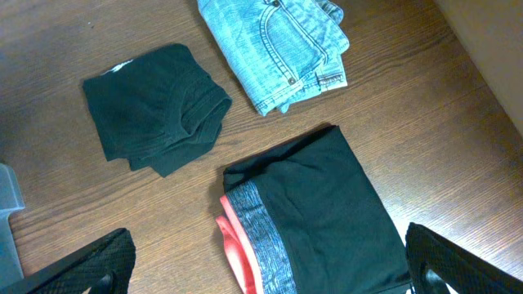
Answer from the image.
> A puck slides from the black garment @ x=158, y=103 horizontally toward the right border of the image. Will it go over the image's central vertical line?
yes
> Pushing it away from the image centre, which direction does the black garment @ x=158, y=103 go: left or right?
left
